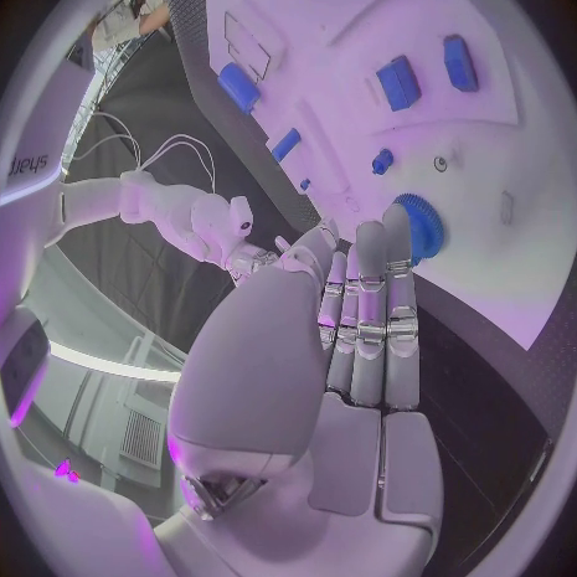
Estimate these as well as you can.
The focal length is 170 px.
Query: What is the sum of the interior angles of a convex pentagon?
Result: The interior angles of a convex pentagon sum to 540 degrees.
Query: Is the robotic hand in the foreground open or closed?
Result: Open, with fingers extended
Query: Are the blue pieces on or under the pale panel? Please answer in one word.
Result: On
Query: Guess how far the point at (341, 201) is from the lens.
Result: 24.9 cm
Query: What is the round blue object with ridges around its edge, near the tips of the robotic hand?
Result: It is a blue gear.
